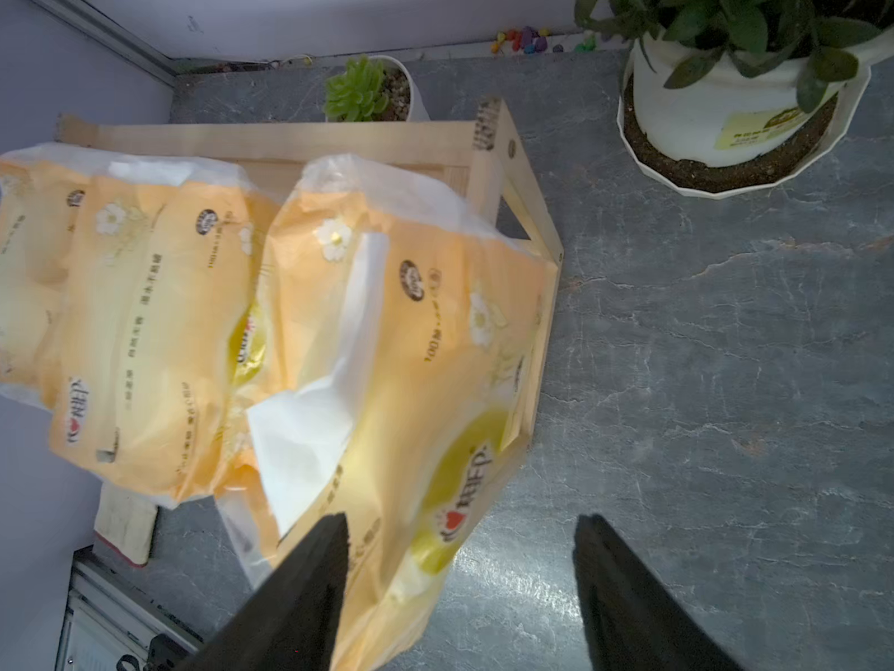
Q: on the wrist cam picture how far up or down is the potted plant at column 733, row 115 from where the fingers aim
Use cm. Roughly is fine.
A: 9 centimeters up
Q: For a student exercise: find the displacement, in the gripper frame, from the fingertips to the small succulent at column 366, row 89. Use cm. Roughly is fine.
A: 8 centimeters left, 11 centimeters up and 30 centimeters forward
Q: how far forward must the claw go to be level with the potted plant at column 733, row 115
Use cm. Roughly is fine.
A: 20 centimeters
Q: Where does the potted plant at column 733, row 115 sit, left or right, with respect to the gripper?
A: right
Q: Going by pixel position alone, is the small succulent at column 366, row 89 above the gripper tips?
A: yes
